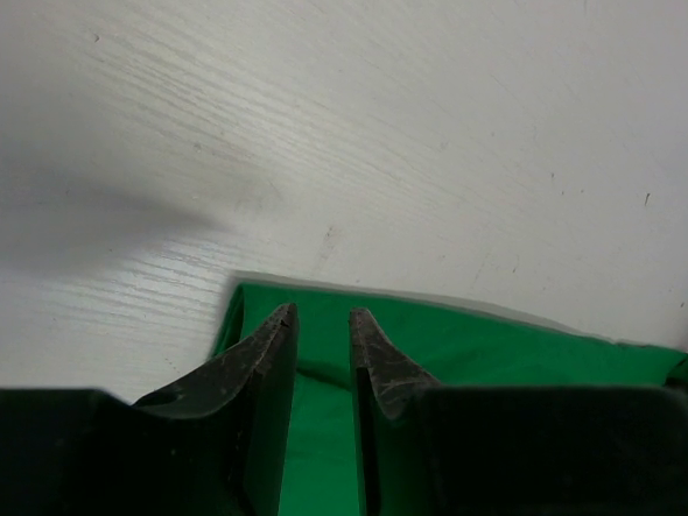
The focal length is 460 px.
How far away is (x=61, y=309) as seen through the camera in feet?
0.50

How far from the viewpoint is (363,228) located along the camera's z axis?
0.21 meters

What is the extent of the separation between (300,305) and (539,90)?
0.16 metres

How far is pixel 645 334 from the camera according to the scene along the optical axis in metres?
0.45

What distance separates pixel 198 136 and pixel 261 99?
0.03 m

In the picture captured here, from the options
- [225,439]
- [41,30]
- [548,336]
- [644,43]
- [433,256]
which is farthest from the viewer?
[548,336]

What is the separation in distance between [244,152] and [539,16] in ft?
0.51

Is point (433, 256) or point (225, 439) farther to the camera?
point (433, 256)

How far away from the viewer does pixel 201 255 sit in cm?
17.2

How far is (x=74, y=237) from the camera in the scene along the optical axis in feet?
0.48

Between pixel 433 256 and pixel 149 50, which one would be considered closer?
pixel 149 50

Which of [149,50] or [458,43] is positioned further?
[458,43]

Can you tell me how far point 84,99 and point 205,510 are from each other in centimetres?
12.2

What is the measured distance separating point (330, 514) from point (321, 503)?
17 millimetres

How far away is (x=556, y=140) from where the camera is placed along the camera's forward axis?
10.13 inches

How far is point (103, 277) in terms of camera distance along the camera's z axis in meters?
0.16

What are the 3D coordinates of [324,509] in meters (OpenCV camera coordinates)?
(-0.012, 0.152, 0.273)

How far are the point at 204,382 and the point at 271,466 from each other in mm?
36

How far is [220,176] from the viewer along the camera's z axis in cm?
16.5

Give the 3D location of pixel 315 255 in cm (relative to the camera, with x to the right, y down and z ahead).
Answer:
(-1.2, -0.1, 20.0)

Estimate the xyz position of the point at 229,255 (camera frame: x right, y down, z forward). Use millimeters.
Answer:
(-45, -1, 178)

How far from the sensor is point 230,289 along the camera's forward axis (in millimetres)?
184

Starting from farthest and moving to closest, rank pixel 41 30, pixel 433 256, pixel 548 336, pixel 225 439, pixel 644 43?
1. pixel 548 336
2. pixel 644 43
3. pixel 433 256
4. pixel 41 30
5. pixel 225 439
